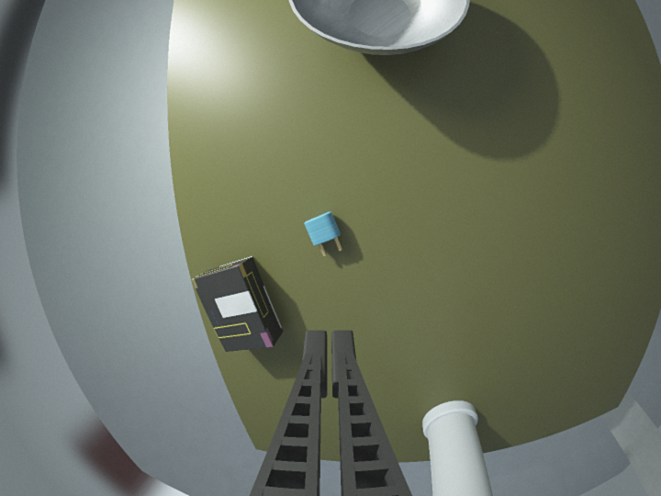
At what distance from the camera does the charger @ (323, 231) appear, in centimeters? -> approx. 28.2cm
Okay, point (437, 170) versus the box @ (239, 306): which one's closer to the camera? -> point (437, 170)
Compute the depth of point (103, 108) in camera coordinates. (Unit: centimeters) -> approx. 121.3cm
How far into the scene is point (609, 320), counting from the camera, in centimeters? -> approx. 25.2cm
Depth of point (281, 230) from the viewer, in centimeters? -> approx. 31.1cm
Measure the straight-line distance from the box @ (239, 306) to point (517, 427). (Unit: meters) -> approx. 0.525m
